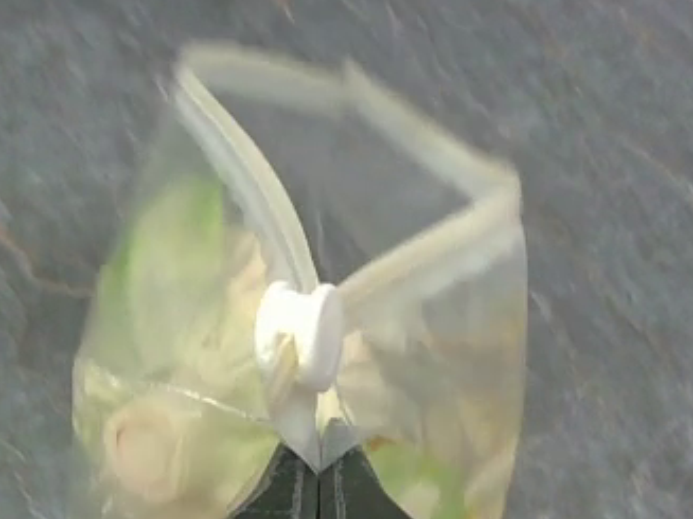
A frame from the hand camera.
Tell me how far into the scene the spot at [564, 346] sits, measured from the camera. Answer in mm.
It's about 491 mm away.
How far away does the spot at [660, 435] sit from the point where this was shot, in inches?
Estimated at 18.6 in.
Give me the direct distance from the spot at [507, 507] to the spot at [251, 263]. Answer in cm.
Somewhere around 29.5 cm.
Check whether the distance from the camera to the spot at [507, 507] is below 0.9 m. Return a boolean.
true
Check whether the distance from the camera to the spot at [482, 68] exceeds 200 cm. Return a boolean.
false
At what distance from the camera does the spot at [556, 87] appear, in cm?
62.4 cm or so.
